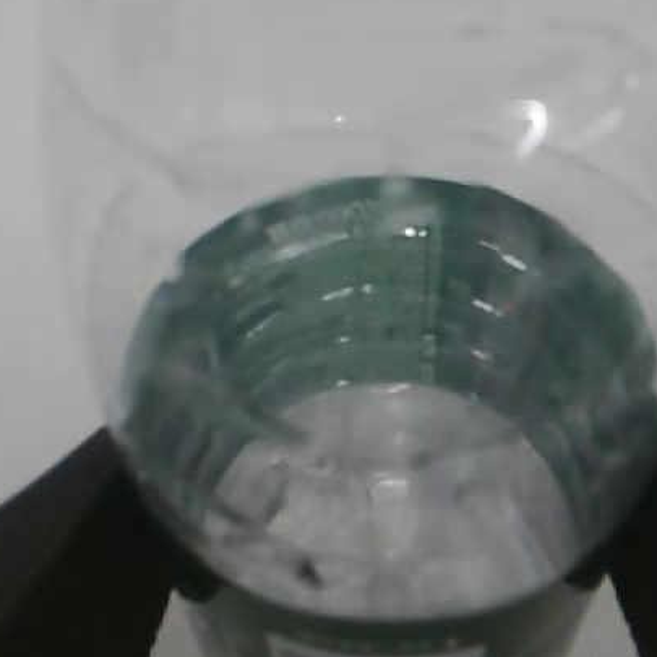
gripper approach offset of the bottle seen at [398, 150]: 14.5cm
L/R offset from the fingertips to the bottle: right by 0.6cm
